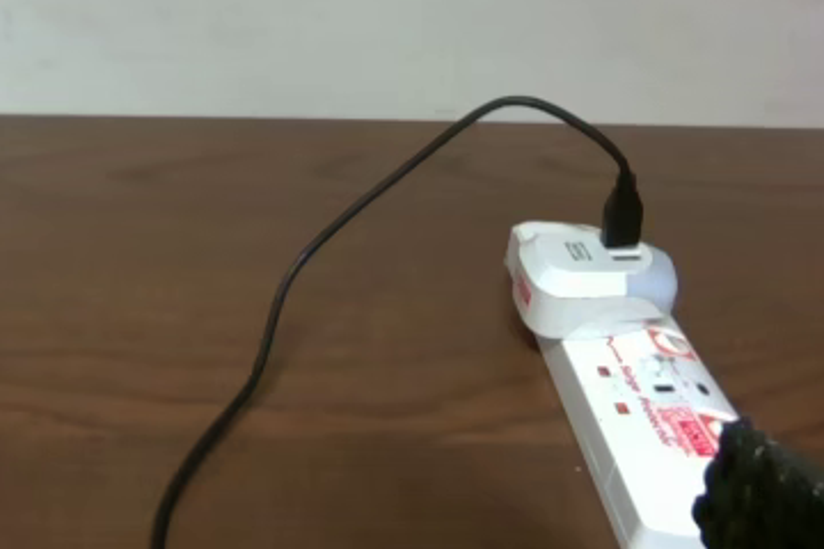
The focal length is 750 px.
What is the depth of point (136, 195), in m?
0.501
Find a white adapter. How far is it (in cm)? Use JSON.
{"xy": [648, 408], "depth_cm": 29.1}
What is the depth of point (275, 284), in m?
0.415
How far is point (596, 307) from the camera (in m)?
0.327
